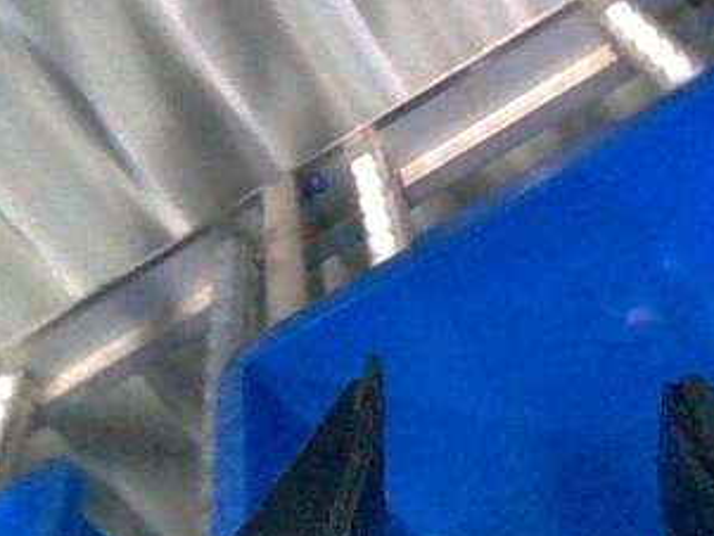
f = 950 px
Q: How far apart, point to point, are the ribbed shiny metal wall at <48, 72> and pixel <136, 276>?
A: 24.3 centimetres
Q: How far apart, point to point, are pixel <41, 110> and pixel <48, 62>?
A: 5.4 centimetres
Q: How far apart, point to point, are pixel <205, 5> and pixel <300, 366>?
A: 61.9 centimetres
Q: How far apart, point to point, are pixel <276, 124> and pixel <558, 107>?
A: 32.1 centimetres
